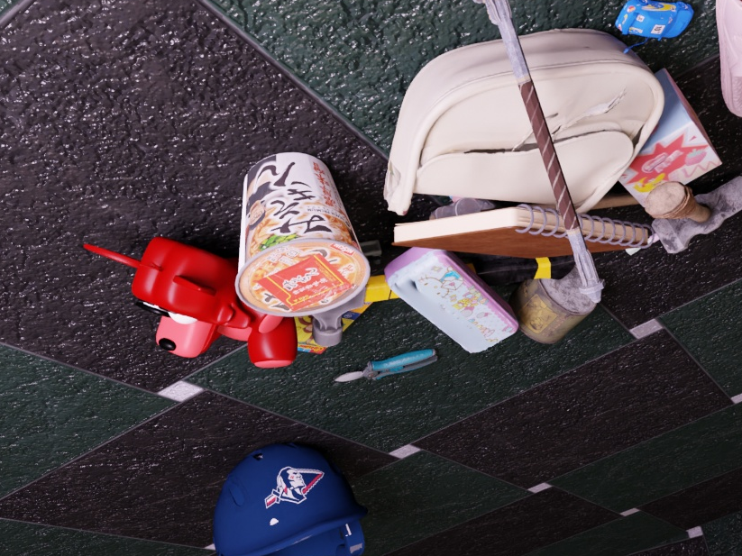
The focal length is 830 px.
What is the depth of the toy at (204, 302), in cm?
84.6
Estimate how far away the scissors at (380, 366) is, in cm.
119.9
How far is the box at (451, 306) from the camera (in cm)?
94.0
